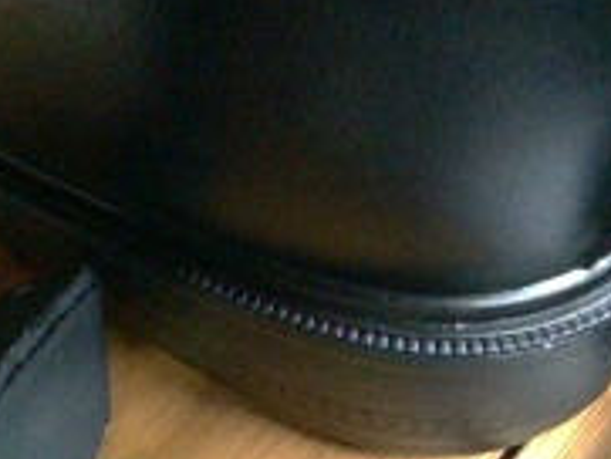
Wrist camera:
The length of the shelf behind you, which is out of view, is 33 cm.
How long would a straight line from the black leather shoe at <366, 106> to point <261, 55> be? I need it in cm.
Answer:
roughly 1 cm
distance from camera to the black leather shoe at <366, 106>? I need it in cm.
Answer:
Roughly 7 cm.
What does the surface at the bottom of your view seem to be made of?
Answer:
It seems to be made of wood.
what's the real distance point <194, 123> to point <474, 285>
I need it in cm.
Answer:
Around 3 cm, point to point.
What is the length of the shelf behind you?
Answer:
The shelf behind you is 33 cm long.
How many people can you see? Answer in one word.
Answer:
Zero
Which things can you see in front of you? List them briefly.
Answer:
Black shoe, brown wooden surface, dark gripper finger
